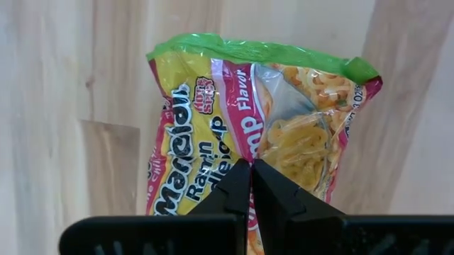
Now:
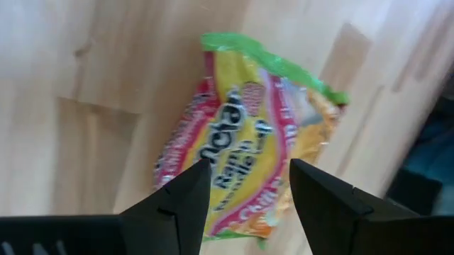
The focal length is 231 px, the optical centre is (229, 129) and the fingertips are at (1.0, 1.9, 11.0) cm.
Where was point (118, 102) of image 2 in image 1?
[121, 120]
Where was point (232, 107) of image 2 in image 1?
[177, 107]
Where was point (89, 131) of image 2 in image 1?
[105, 146]
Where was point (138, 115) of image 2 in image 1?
[139, 129]
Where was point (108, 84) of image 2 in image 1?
[111, 105]
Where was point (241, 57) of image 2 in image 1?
[180, 55]
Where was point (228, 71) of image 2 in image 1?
[167, 73]
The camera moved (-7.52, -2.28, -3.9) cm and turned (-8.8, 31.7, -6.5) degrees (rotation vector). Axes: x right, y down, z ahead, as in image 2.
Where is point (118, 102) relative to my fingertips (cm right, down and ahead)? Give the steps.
In image 1: (121, 120)
Lens distortion: small
With the camera's turn undone = (121, 120) rotated by (8.8, -31.7, 6.5) degrees = (-126, 33)
Shift in x = -126 − 118 = -244 px
Pixels from centre = -126 − 229 = -355 px
Depth = (focal length × move right − pixels from centre × move ahead) / shift = (231 × (-7.52) − (-355) × (-3.9)) / (-244) = (-1737.12 − 1384.5) / (-244) = -3121.62 / (-244) = 12.8 cm
Right of the camera = (x − centre x) × depth / focal length = (118 − 229) × 12.8 / 231 = -6.2 cm
Down from the camera = (y − centre y) × depth / focal length = (102 − 129) × 12.8 / 231 = -1.5 cm
Offset = (right, down, depth) − fingertips = (-6.2, -1.5, 12.8) − (1.0, 1.9, 11.0) = (-7.2, -3.4, 1.8) cm
Would the fingertips close on that exact spot? no
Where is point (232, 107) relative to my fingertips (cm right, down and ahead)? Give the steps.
In image 1: (177, 107)
Lens distortion: small
With the camera's turn undone = (177, 107) rotated by (8.8, -31.7, 6.5) degrees = (4, 37)
Shift in x = 4 − 232 = -228 px
Pixels from centre = 4 − 229 = -225 px
Depth = (focal length × move right − pixels from centre × move ahead) / shift = (231 × (-7.52) − (-225) × (-3.9)) / (-228) = (-1737.12 − 877.5) / (-228) = -2614.62 / (-228) = 11.5 cm
Right of the camera = (x − centre x) × depth / focal length = (232 − 229) × 11.5 / 231 = 0.1 cm
Down from the camera = (y − centre y) × depth / focal length = (107 − 129) × 11.5 / 231 = -1.1 cm
Offset = (right, down, depth) − fingertips = (0.1, -1.1, 11.5) − (1.0, 1.9, 11.0) = (-0.9, -3.0, 0.5) cm
Would the fingertips close on that exact spot? no
